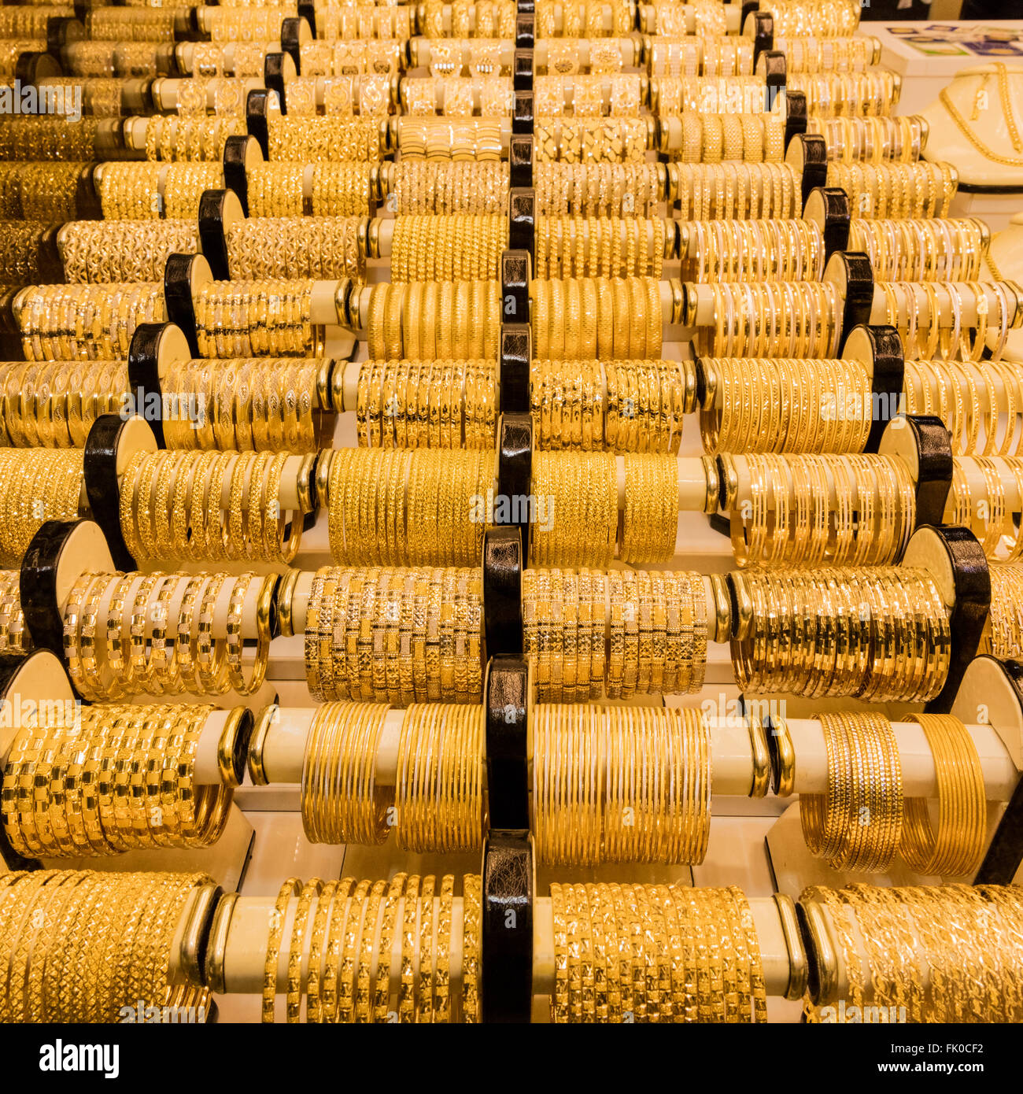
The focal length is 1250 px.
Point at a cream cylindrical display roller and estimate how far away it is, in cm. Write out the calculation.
Position in the image: (258, 927)
Edges: (223, 944), (788, 948)
Span in pixels = √((788 - 223)² + (948 - 944)²) = 565 px
Actual span ≈ 21.5 cm
Distance from the camera = focal length × actual span / span in pixels = 1250 × 21.5 / 565 = 47.6 cm
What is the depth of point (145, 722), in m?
0.53
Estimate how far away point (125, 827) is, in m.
0.52
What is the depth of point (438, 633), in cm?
55.1
